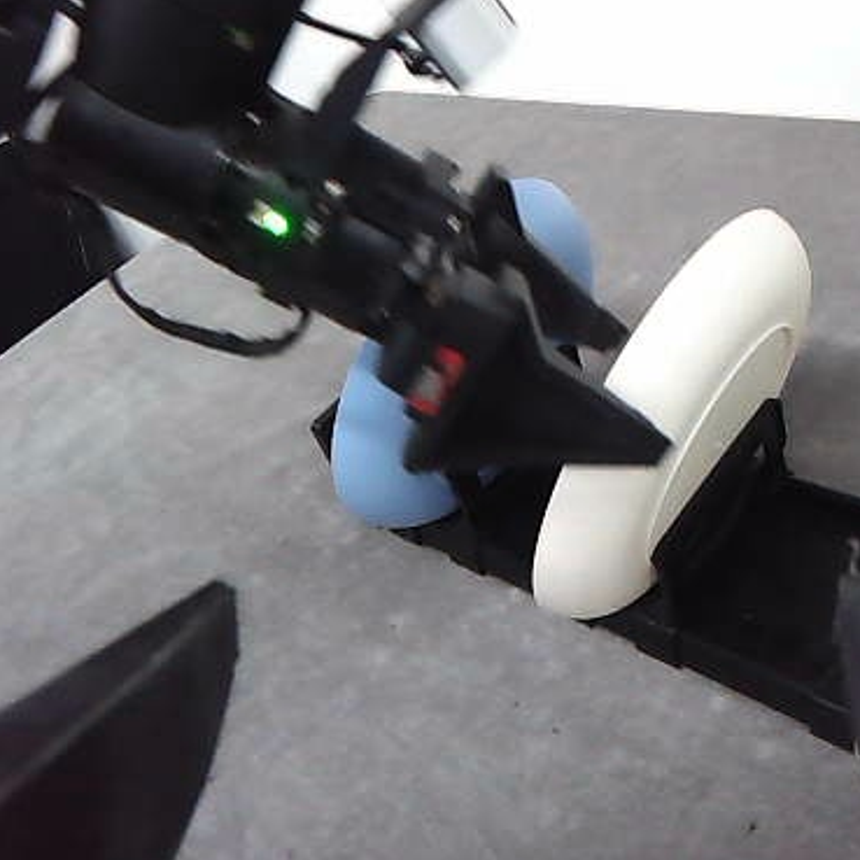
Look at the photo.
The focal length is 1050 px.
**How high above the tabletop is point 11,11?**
~0.355 m

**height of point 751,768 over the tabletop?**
~0.000 m

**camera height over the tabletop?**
~0.417 m

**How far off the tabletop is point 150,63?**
~0.331 m

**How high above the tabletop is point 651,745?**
~0.000 m

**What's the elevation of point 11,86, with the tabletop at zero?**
~0.337 m

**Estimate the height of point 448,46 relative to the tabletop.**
~0.303 m

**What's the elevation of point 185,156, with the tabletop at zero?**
~0.303 m

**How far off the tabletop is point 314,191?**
~0.281 m

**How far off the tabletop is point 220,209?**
~0.285 m

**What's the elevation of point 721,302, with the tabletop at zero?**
~0.177 m

